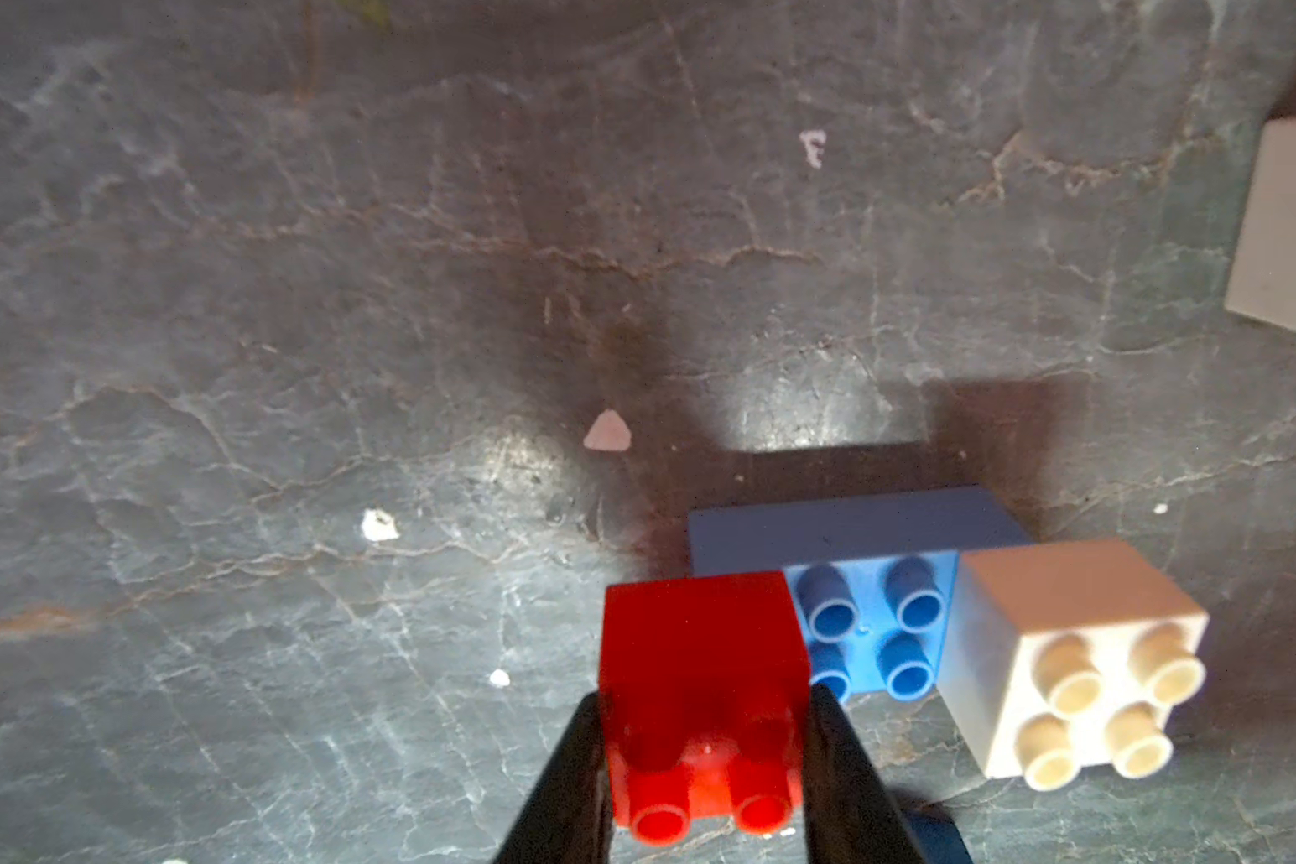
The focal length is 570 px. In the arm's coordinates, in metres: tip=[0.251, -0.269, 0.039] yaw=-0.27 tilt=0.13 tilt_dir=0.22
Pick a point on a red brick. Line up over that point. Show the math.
Red brick: at (704, 646)
Going straight down, the gripper lands at: (706, 720)
Offset right in the image ≈ 0.000 m
Offset up in the image ≈ 0.016 m
Image right, in the arm's axes = (cos(yaw), sin(yaw)) = (cos(-0.27), sin(-0.27)) = (0.964, -0.267)
Image up, in the arm's axes = (-sin(yaw), cos(yaw)) = (0.267, 0.964)
Move = offset right × image right + offset up × image up = 0.000 × (0.964, -0.267) + 0.016 × (0.267, 0.964) = (0.004, 0.015) m
Goal = tip + move = (0.251, -0.269) + (0.004, 0.015) = (0.255, -0.254) m
Distance to move = √(0.004² + 0.015²) = 0.016 m
Lined up before moving (within 0.02 m)? 0.016 < 0.02, so yes
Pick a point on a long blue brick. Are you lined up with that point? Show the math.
Long blue brick: at (863, 621)
Going straight down, the gripper lands at: (706, 720)
Offset right in the image ≈ 0.032 m
Offset up in the image ≈ 0.006 m
Image right, in the arm's axes = (cos(yaw), sin(yaw)) = (cos(-0.27), sin(-0.27)) = (0.964, -0.267)
Image up, in the arm's axes = (-sin(yaw), cos(yaw)) = (0.267, 0.964)
Move = offset right × image right + offset up × image up = 0.032 × (0.964, -0.267) + 0.006 × (0.267, 0.964) = (0.032, -0.003) m
Goal = tip + move = (0.251, -0.269) + (0.032, -0.003) = (0.283, -0.272) m
Distance to move = √(0.032² + (-0.003)²) = 0.032 m
Lined up (within 0.02 m)? 0.032 ≥ 0.02, so no
